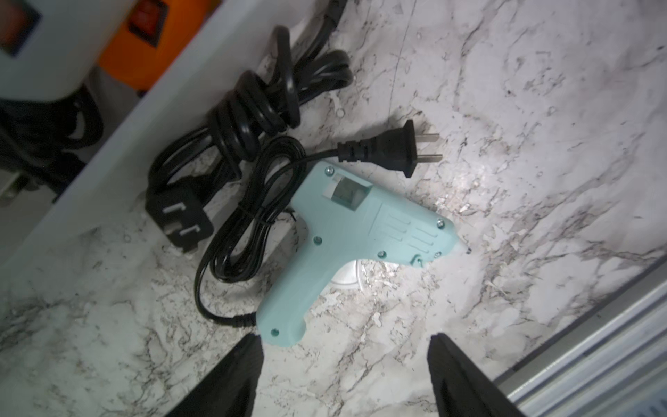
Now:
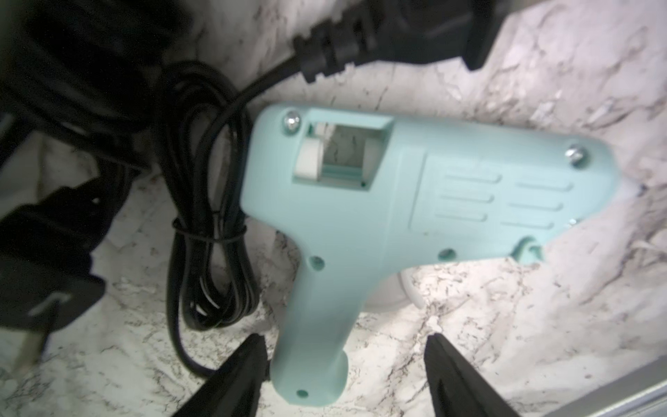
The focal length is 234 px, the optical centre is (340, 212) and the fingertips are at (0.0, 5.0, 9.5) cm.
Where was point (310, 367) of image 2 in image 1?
[286, 312]
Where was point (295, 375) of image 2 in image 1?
[274, 317]
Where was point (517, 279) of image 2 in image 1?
[427, 293]
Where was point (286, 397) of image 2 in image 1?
[263, 334]
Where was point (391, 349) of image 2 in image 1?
[345, 336]
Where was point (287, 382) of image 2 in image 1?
[267, 322]
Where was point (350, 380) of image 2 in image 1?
[310, 362]
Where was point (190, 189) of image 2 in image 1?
[260, 190]
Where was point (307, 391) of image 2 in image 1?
[279, 330]
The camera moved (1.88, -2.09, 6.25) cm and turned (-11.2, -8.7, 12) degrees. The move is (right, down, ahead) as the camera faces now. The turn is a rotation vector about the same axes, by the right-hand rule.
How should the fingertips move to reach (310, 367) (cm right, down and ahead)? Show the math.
In image 1: (286, 312)
Lens distortion: small
Without the rotation = (286, 312) rotated by (11.2, 8.7, -12) degrees = (340, 265)
Disparity in y = 265 - 367 = -102 px
Pixels from centre = 265 - 212 = 53 px
Depth = (focal length * move down - pixels from centre * move ahead) / disparity = (234 * (-2.09) - 53 * 6.25) / (-102) = (-489.06 - 331.25) / (-102) = -820.31 / (-102) = 8.0 cm
Right of the camera: about -1.0 cm
Down from the camera: about 5.0 cm
From the fingertips = (right, down, depth) - fingertips = (-1.0, 5.0, 8.0) - (0.0, 5.0, 9.5) = (-1.0, 0.0, -1.5) cm
Would the fingertips close on that exact spot? yes
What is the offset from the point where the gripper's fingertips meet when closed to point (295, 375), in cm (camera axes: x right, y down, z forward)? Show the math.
In image 1: (274, 317)
Lens distortion: small
Without the rotation = (274, 317) rotated by (11.2, 8.7, -12) degrees = (330, 271)
Disparity in y = 271 - 375 = -104 px
Pixels from centre = 271 - 212 = 59 px
Depth = (focal length * move down - pixels from centre * move ahead) / disparity = (234 * (-2.09) - 59 * 6.25) / (-104) = (-489.06 - 368.75) / (-104) = -857.81 / (-104) = 8.2 cm
Right of the camera: about -1.6 cm
Down from the camera: about 5.4 cm
From the fingertips = (right, down, depth) - fingertips = (-1.6, 5.4, 8.2) - (0.0, 5.0, 9.5) = (-1.6, 0.4, -1.3) cm
Would the fingertips close on that exact spot? yes
